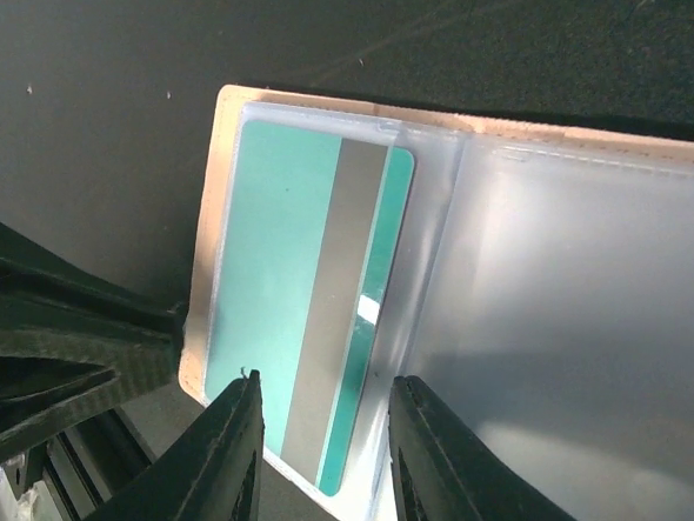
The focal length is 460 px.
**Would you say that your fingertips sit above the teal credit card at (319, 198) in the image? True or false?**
False

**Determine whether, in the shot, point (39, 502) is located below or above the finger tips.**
Below

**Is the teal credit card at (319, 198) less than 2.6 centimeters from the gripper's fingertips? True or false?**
False

